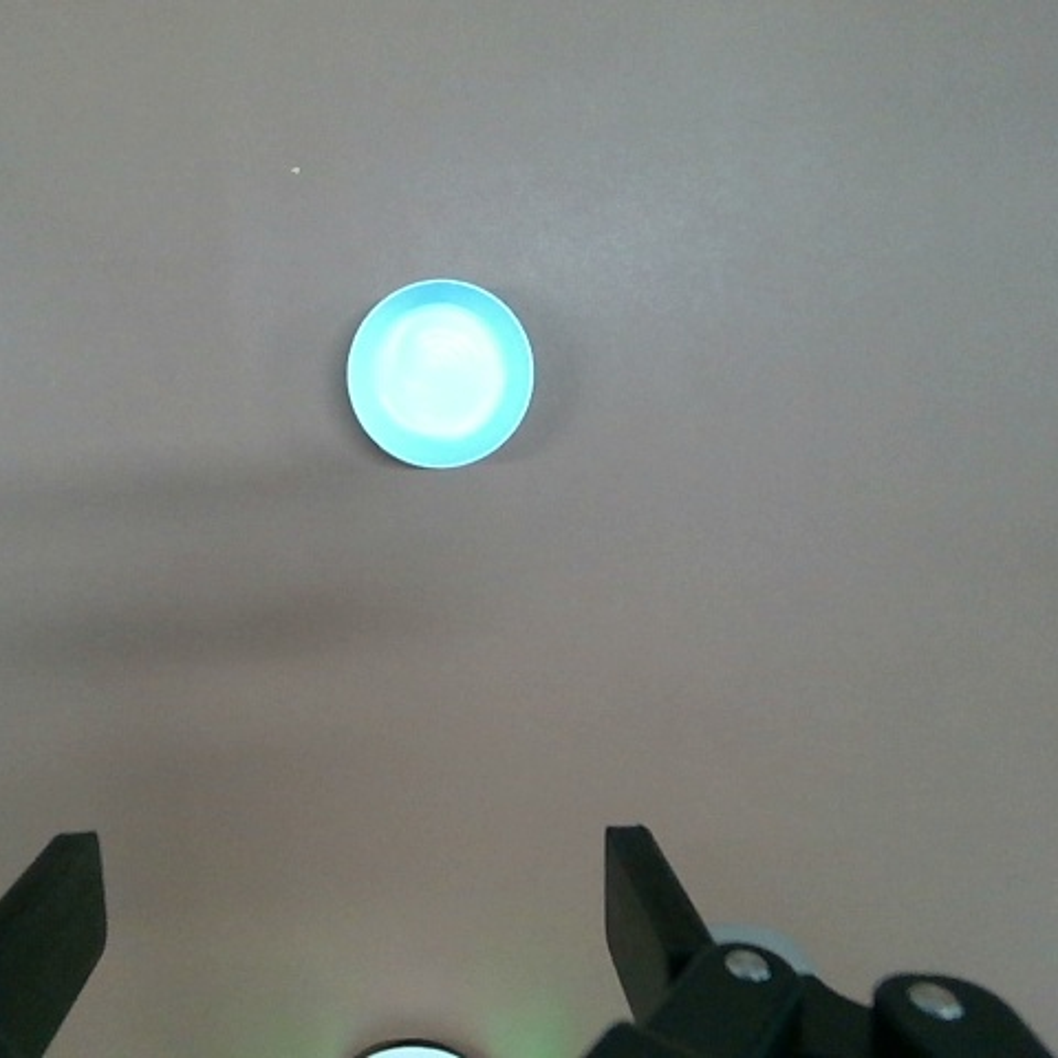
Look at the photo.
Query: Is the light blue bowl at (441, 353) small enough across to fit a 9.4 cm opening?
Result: no
